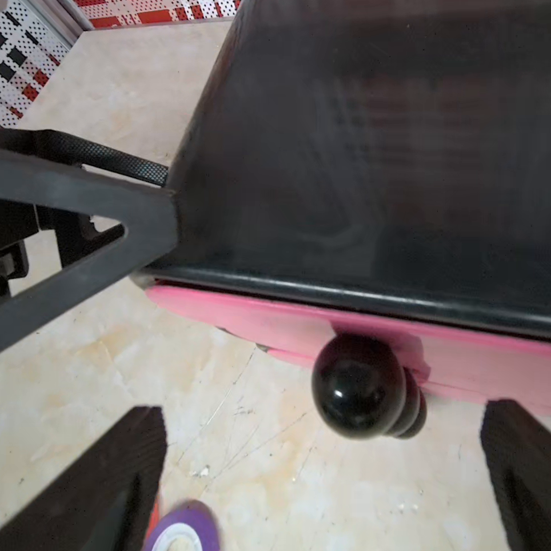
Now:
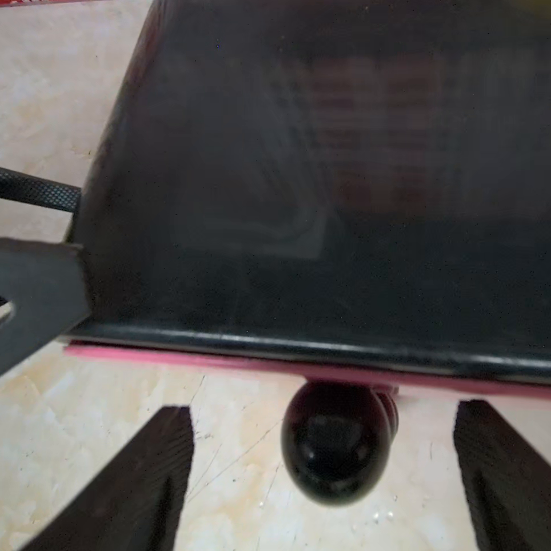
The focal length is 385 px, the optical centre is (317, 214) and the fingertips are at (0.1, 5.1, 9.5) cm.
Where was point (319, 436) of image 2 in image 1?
[344, 378]
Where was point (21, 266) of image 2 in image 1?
[134, 200]
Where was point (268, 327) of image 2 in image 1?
[308, 276]
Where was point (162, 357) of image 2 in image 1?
[221, 298]
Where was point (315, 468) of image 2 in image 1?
[339, 405]
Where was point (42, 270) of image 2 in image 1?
[148, 205]
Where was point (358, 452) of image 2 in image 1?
[375, 396]
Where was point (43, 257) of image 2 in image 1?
[149, 195]
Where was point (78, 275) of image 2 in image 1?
[172, 212]
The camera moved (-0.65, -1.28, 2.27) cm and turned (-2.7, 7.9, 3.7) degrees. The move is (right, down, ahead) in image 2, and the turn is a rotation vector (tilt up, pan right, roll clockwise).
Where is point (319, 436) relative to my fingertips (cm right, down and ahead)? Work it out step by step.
Match in image 1: (344, 378)
Lens distortion: small
Without the rotation = (344, 378) rotated by (2.7, -7.9, -3.7) degrees = (301, 356)
Disparity in y = 356 - 436 = -80 px
Pixels from centre = 356 - 214 = 142 px
Depth = (focal length × move down - pixels from centre × move ahead) / disparity = (385 × (-1.28) - 142 × 2.27) / (-80) = (-492.8 - 322.34) / (-80) = -815.14 / (-80) = 10.2 cm
Right of the camera ≈ 0.0 cm
Down from the camera ≈ 5.5 cm
From the fingertips = (right, down, depth) - fingertips = (0.0, 5.5, 10.2) - (0.1, 5.1, 9.5) = (-0.1, 0.4, 0.7) cm
Is that point where the fingertips would close? yes
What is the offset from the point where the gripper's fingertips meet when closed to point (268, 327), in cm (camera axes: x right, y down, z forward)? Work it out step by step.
Match in image 1: (308, 276)
Lens distortion: small
Without the rotation = (308, 276) rotated by (2.7, -7.9, -3.7) degrees = (258, 260)
Disparity in y = 260 - 327 = -67 px
Pixels from centre = 260 - 214 = 46 px
Depth = (focal length × move down - pixels from centre × move ahead) / disparity = (385 × (-1.28) - 46 × 2.27) / (-67) = (-492.8 - 104.42) / (-67) = -597.22 / (-67) = 8.9 cm
Right of the camera = (x - centre x) × depth / focal length = (268 - 317) × 8.9 / 385 = -1.1 cm
Down from the camera = (y - centre y) × depth / focal length = (327 - 214) × 8.9 / 385 = 2.6 cm
From the fingertips = (right, down, depth) - fingertips = (-1.1, 2.6, 8.9) - (0.1, 5.1, 9.5) = (-1.2, -2.5, -0.6) cm
Is that point where the fingertips would close? no
